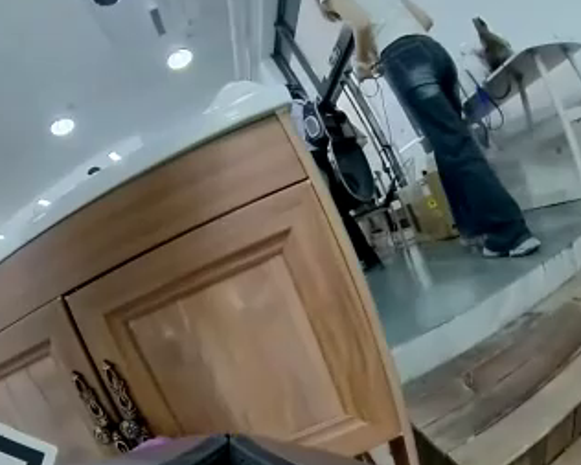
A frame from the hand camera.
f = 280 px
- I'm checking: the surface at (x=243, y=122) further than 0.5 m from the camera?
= No.
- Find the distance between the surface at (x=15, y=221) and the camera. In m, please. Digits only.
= 4.49
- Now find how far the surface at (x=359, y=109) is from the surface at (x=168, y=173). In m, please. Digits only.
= 4.52
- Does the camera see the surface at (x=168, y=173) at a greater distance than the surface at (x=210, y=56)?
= No.
